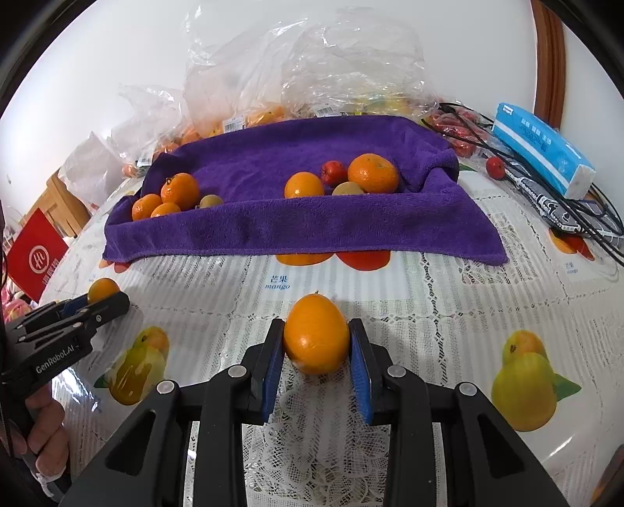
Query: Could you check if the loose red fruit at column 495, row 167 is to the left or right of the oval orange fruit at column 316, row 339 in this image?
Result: Right
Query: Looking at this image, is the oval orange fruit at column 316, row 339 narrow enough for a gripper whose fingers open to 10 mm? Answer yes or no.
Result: No
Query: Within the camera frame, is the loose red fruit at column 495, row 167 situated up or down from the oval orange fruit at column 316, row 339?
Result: Up
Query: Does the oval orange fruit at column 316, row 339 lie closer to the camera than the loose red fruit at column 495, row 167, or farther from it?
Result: Closer
